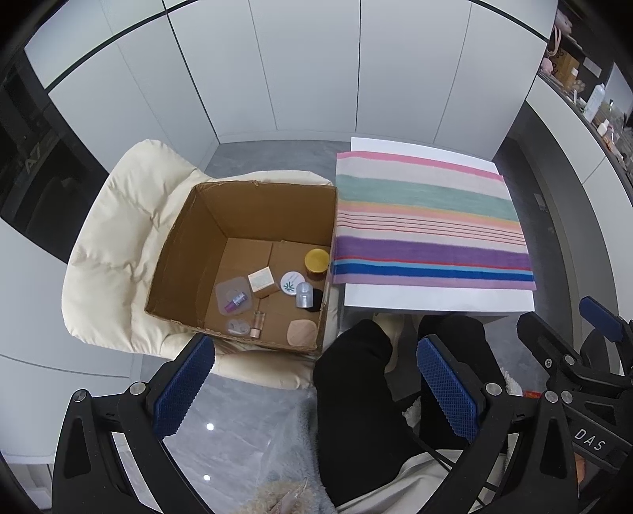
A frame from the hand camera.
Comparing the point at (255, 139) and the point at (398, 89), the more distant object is the point at (255, 139).
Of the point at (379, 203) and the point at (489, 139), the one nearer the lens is the point at (379, 203).
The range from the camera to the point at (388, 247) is 21.7 inches.
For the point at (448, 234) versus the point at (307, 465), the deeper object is the point at (448, 234).
